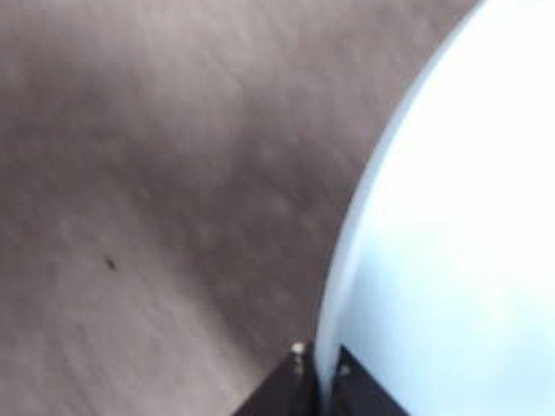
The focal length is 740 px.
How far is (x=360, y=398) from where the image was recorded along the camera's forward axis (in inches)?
4.21

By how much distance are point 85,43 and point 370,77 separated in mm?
110

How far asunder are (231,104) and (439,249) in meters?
0.15

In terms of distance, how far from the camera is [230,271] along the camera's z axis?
26.8cm

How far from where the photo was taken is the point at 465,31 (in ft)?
0.46

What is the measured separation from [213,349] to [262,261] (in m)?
0.04

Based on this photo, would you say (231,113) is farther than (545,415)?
Yes

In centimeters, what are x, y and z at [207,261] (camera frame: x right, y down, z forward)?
(-2.5, 1.9, 26.7)

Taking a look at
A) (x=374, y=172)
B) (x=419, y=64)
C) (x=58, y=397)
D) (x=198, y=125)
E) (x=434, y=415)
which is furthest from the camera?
(x=419, y=64)

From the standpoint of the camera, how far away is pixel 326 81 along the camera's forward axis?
294 mm

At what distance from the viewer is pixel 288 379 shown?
0.376ft

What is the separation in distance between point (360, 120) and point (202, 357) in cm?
11.0

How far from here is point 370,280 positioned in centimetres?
14.3

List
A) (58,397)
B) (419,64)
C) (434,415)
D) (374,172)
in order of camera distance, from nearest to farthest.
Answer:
(374,172) < (434,415) < (58,397) < (419,64)

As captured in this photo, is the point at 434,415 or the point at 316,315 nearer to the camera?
the point at 434,415

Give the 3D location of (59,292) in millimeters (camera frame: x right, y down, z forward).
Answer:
(-74, 29, 259)

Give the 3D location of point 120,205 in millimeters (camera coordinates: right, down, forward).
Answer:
(-56, -1, 269)

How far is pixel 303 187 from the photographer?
28.0 centimetres

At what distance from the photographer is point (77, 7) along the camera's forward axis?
288mm

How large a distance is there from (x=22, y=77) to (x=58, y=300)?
0.273 ft

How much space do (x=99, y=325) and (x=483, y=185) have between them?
0.502ft

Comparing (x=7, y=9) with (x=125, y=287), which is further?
(x=7, y=9)

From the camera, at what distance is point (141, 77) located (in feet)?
0.93
